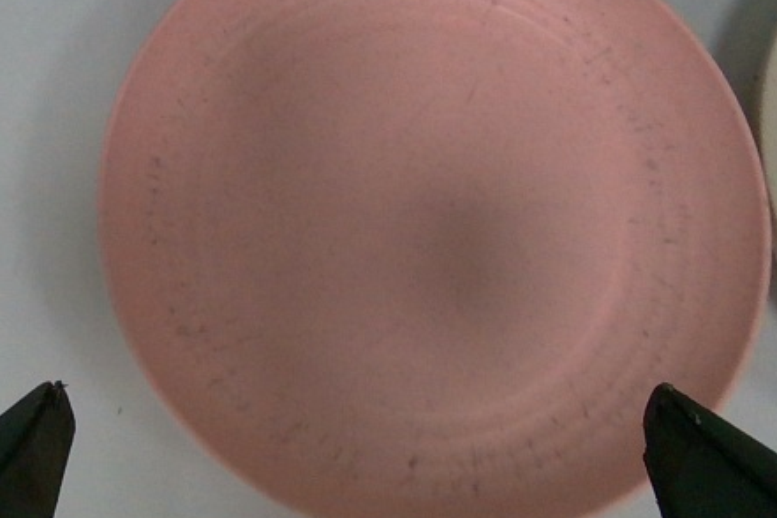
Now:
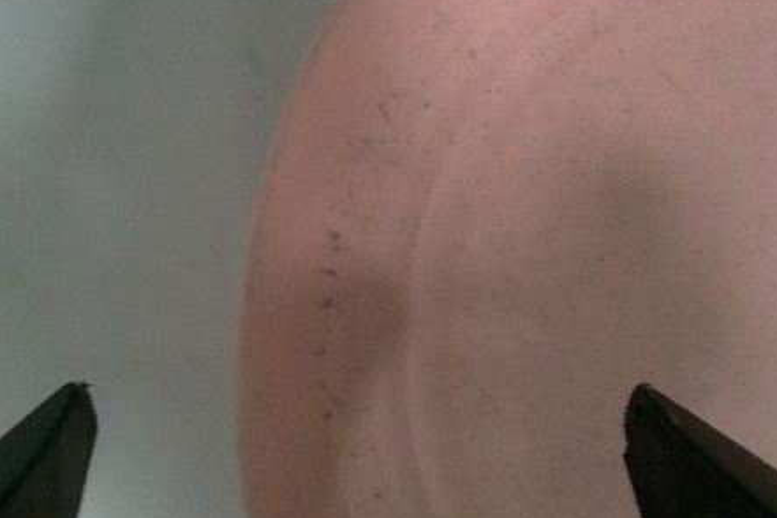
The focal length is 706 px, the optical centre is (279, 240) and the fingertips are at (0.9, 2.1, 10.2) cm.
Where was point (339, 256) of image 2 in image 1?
[160, 169]
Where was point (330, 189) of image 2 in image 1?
[152, 137]
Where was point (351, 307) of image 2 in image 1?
[168, 194]
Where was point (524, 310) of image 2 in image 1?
[259, 195]
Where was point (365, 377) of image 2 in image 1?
[175, 226]
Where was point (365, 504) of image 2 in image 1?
[175, 288]
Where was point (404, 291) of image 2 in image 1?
[196, 188]
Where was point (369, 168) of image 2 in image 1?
[175, 129]
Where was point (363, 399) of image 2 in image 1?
[173, 237]
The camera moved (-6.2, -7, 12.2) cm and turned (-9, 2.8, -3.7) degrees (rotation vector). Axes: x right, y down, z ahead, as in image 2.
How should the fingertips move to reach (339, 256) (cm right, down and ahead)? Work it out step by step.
In image 1: (160, 169)
Lens distortion: small
Without the rotation = (160, 169) rotated by (9, -2.8, 3.7) degrees = (129, 44)
Shift in y = 44 − 256 = -212 px
Pixels from centre = 44 − 240 = -196 px
Depth = (focal length × move down − pixels from centre × move ahead) ÷ shift = (706 × (-7) − (-196) × 12.2) ÷ (-212) = (-4942 − (-2391.2)) ÷ (-212) = -2550.8 ÷ (-212) = 12.0 cm
Right of the camera = (x − centre x) × depth ÷ focal length = (339 − 279) × 12.0 ÷ 706 = 1.0 cm
Down from the camera = (y − centre y) × depth ÷ focal length = (256 − 240) × 12.0 ÷ 706 = 0.3 cm
Offset = (right, down, depth) − fingertips = (1.0, 0.3, 12.0) − (0.9, 2.1, 10.2) = (0.1, -1.8, 1.8) cm
Between the fingers? no
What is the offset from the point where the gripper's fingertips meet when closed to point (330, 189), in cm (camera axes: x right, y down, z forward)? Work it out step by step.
In image 1: (152, 137)
Lens distortion: small
Without the rotation = (152, 137) rotated by (9, -2.8, 3.7) degrees = (121, 9)
Shift in x = 121 − 330 = -209 px
Pixels from centre = 121 − 279 = -158 px
Depth = (focal length × move right − pixels from centre × move ahead) ÷ shift = (706 × (-6.2) − (-158) × 12.2) ÷ (-209) = (-4377.2 − (-1927.6)) ÷ (-209) = -2449.6 ÷ (-209) = 11.7 cm
Right of the camera = (x − centre x) × depth ÷ focal length = (330 − 279) × 11.7 ÷ 706 = 0.8 cm
Down from the camera = (y − centre y) × depth ÷ focal length = (189 − 240) × 11.7 ÷ 706 = -0.8 cm
Offset = (right, down, depth) − fingertips = (0.8, -0.8, 11.7) − (0.9, 2.1, 10.2) = (-0.1, -2.9, 1.5) cm
Between the fingers? no
